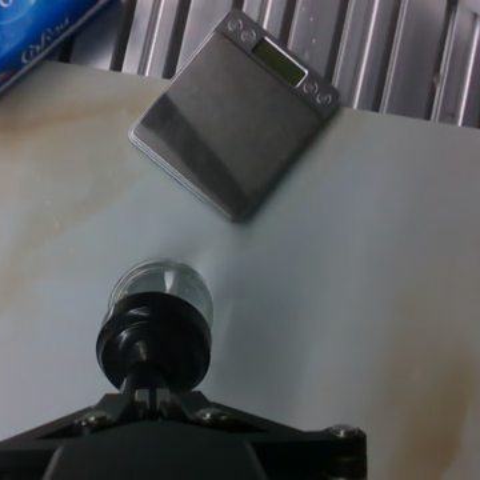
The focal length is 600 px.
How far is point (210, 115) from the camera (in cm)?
43.6
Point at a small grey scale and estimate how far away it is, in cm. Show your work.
Location: (227, 128)
Edges: (181, 183), (288, 54)
Span in pixels = sqrt((288 - 181)^2 + (183 - 54)^2) = 168 px
Actual span ≈ 12.4 cm
Depth = focal length * actual span / span in pixels = 600 * 12.4 / 168 = 44.3 cm
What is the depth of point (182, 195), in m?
0.448
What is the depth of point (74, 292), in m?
0.444
